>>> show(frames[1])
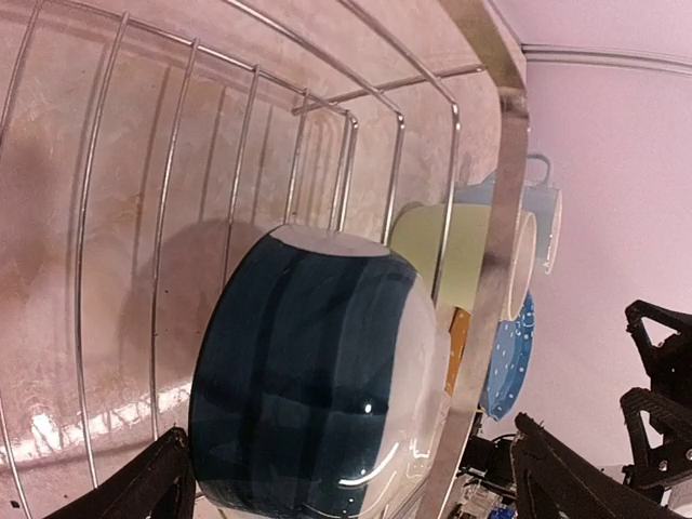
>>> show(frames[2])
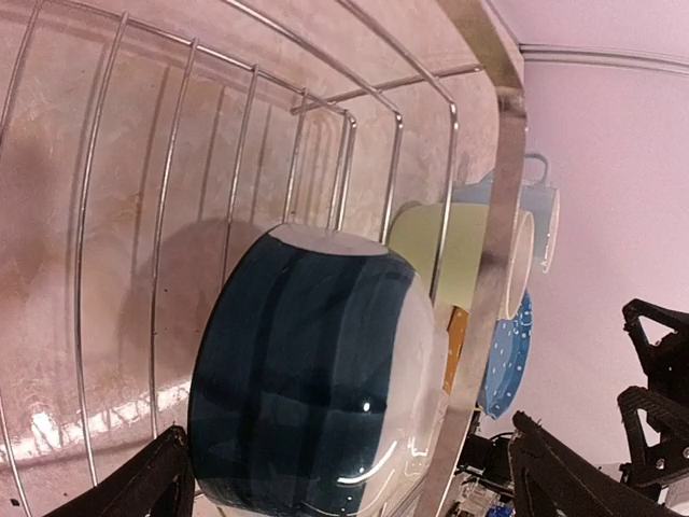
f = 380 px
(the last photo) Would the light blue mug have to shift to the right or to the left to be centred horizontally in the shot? Left
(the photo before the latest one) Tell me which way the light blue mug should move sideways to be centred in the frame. Left
